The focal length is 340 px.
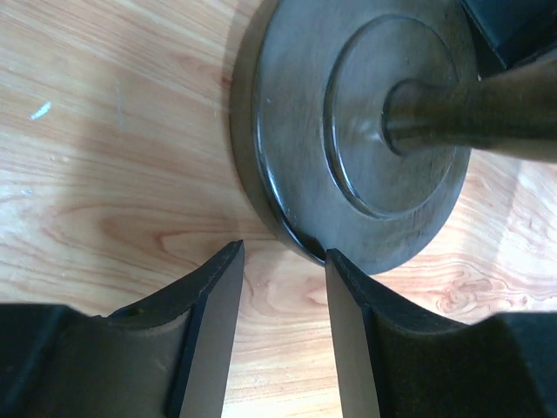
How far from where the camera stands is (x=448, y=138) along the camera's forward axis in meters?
0.13

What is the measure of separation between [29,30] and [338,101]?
0.347 ft

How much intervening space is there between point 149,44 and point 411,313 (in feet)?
0.40

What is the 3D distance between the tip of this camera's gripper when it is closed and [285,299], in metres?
0.03

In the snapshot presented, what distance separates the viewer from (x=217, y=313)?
0.10 metres

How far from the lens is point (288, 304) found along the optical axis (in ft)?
0.57

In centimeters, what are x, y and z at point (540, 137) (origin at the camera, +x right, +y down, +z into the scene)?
(7.7, -2.2, 10.1)

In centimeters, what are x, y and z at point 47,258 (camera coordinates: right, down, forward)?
(-8.0, 1.6, 11.3)

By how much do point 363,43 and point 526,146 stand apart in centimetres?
7.2

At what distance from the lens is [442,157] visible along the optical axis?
17.8cm

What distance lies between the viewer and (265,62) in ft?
0.40

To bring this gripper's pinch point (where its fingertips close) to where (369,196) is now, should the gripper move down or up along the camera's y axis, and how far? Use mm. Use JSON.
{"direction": "up", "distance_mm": 26}

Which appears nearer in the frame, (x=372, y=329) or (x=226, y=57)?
(x=372, y=329)

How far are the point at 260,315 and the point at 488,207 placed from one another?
0.689 ft

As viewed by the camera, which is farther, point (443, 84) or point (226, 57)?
point (443, 84)

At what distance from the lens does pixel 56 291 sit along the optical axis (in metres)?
0.12

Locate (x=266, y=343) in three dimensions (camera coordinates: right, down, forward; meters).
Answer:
(-0.009, 0.066, 0.170)

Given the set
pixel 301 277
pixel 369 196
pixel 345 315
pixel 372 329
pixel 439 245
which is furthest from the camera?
pixel 439 245

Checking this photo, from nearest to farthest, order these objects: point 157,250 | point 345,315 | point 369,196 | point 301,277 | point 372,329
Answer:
1. point 372,329
2. point 345,315
3. point 157,250
4. point 369,196
5. point 301,277

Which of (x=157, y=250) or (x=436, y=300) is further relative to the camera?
(x=436, y=300)

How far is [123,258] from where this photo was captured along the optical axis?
0.13 metres

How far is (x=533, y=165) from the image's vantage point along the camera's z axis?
30.1 cm

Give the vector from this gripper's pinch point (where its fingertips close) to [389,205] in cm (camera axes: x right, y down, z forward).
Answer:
(5.1, -2.2, 1.4)

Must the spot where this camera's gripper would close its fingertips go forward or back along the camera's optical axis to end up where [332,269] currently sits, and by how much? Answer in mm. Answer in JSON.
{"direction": "back", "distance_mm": 23}

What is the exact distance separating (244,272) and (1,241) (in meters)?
0.09

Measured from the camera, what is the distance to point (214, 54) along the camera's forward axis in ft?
0.43
